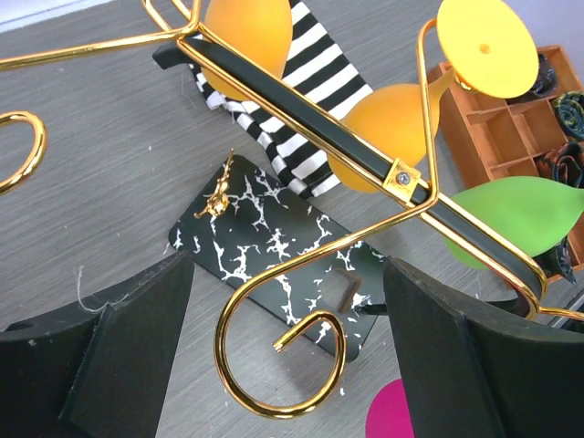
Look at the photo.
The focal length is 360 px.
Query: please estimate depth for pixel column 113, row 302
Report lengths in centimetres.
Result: 9.0 cm.
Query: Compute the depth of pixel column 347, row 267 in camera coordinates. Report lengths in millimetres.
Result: 444 mm.
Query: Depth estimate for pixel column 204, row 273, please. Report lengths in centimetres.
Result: 42.1 cm.
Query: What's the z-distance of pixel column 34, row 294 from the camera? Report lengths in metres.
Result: 0.373 m.
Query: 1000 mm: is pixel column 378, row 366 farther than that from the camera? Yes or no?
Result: No.
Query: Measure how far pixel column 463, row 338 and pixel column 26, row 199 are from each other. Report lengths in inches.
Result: 18.1 in.
